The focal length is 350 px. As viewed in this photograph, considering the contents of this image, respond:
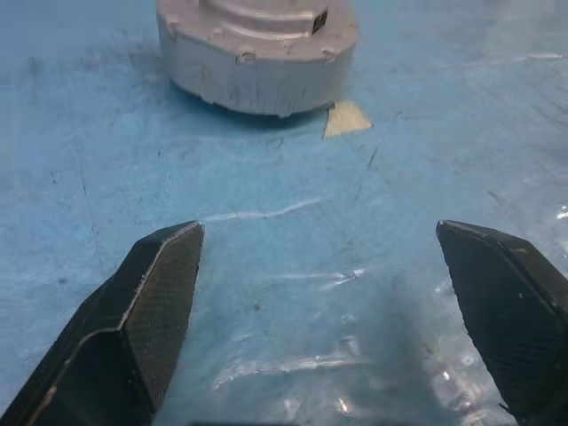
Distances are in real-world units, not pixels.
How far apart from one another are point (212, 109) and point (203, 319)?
105 millimetres

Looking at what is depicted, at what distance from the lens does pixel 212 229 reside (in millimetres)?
121

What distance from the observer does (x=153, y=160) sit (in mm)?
140

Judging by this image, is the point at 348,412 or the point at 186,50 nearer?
the point at 348,412

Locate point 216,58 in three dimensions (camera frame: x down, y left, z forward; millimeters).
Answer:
(-61, 26, 136)

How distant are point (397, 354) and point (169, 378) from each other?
63mm

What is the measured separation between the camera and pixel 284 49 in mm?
138

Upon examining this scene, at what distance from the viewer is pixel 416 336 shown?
4.16 inches

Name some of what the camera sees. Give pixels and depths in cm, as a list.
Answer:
- housing wall (257, 76): 13.9 cm

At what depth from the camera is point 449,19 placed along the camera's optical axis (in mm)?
296

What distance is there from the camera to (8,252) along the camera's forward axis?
107mm

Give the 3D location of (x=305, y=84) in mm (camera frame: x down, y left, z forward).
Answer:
(-55, -9, 148)

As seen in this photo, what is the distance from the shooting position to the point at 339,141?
0.164m

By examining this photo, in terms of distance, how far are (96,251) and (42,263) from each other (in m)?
0.015

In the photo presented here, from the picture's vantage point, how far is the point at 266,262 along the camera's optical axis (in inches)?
4.55

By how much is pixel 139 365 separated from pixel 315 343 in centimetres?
5.2

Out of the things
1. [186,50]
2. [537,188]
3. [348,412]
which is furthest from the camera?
[537,188]

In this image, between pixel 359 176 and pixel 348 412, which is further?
pixel 359 176
